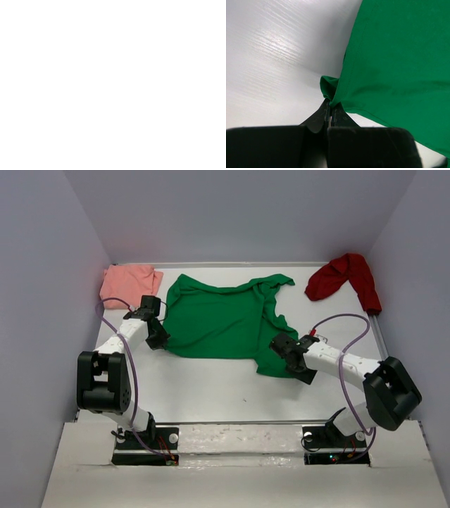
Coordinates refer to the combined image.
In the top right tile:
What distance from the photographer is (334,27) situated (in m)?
0.151

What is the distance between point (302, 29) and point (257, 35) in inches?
1.92

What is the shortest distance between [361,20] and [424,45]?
0.089 m

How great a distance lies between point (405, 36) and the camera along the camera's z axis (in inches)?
6.35

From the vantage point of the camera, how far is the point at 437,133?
0.888 feet

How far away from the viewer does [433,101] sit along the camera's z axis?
225 millimetres

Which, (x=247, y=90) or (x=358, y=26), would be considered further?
(x=247, y=90)

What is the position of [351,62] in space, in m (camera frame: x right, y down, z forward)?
(0.015, -0.029, 0.167)

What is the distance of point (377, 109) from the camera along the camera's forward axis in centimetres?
21.9

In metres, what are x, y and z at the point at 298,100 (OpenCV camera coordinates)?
(-0.057, 0.020, 0.192)

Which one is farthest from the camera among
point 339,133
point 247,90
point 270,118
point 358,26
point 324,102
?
point 270,118

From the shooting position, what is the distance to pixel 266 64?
16.2cm

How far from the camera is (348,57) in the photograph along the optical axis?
6.44 inches

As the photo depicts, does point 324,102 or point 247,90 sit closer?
point 324,102

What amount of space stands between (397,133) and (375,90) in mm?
167

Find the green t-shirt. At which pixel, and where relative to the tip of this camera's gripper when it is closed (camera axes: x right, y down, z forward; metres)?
[394,52], offset (0.075, -0.058, 0.020)

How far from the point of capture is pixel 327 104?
0.122 m

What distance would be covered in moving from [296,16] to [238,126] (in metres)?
0.180
